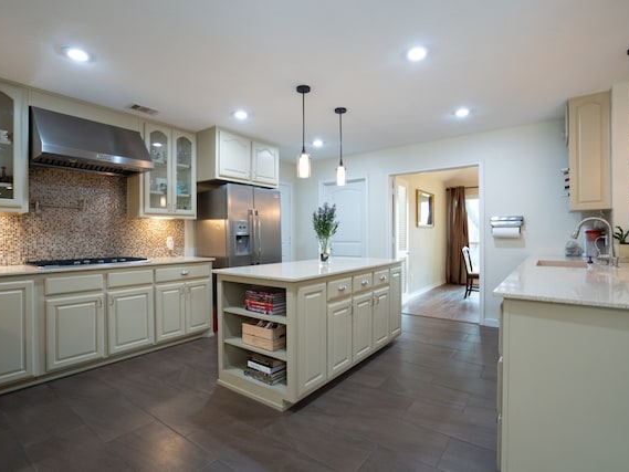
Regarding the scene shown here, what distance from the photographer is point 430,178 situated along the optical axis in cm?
689

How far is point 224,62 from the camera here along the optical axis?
2.45m

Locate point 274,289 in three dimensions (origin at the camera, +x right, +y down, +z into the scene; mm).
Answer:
(-316, 418, 2612)

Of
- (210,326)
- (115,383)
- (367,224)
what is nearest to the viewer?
(115,383)

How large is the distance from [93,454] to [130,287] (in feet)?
5.24

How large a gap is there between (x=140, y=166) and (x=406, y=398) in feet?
10.1

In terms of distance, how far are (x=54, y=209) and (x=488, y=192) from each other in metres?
4.80

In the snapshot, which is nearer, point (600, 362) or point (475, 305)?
point (600, 362)

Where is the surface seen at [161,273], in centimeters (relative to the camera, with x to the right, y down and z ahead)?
(-154, 38, 332)

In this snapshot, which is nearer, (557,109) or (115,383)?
(115,383)

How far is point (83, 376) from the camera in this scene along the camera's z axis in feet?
9.01

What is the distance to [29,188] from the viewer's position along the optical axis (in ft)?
9.68

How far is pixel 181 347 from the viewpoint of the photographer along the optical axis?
136 inches

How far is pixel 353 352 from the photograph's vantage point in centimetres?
274

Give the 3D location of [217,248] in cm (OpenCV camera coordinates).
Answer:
(-118, 15, 398)

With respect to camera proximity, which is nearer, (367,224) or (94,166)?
(94,166)

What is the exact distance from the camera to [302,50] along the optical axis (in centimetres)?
230

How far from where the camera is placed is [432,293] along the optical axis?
6.46 m

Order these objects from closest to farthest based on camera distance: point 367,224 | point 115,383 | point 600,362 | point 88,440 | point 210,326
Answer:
point 600,362 → point 88,440 → point 115,383 → point 210,326 → point 367,224

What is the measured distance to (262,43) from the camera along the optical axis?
2212 mm

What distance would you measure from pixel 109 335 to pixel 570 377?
3290 mm

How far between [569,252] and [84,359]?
4818 mm

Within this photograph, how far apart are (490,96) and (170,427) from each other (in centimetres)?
371
